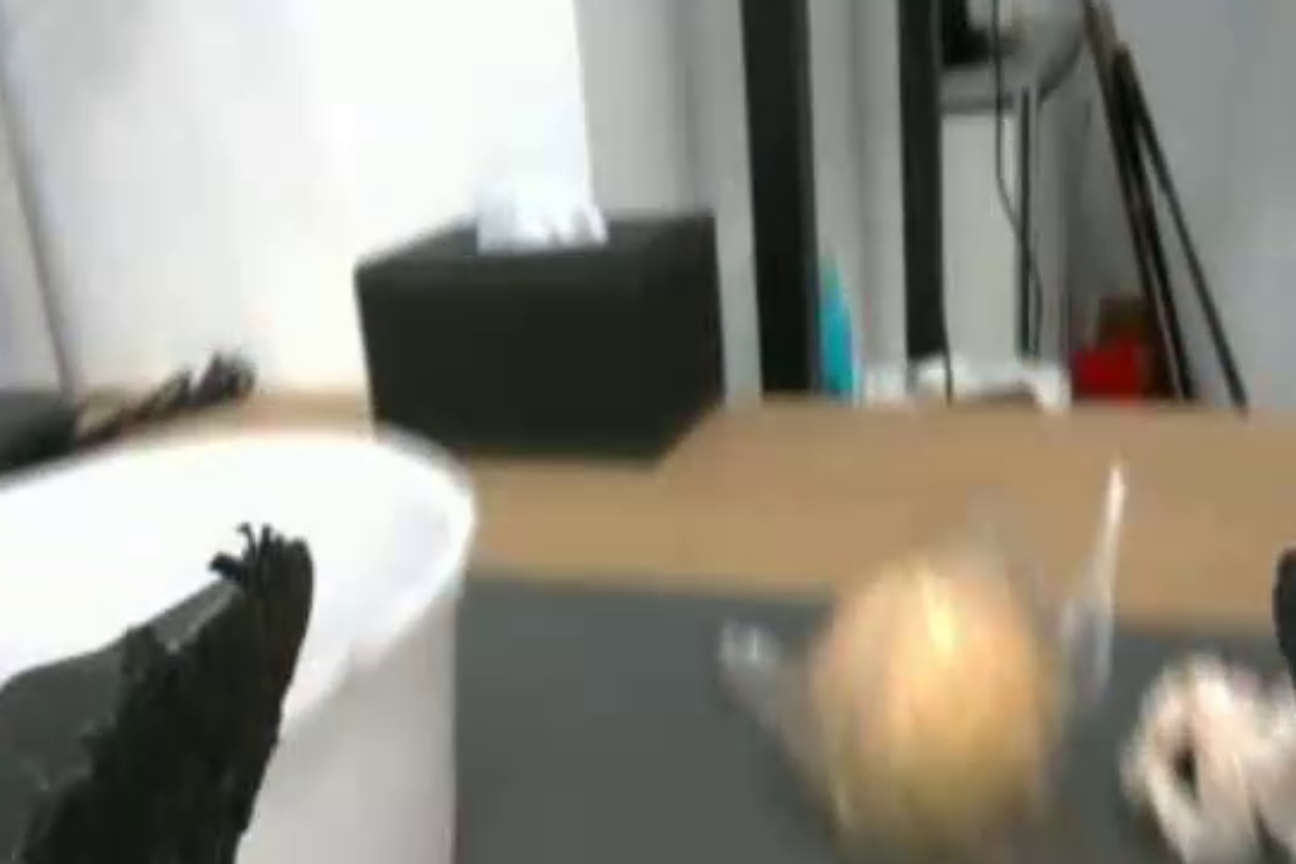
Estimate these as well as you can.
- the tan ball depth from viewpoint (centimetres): 34.9
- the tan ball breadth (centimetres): 7.5
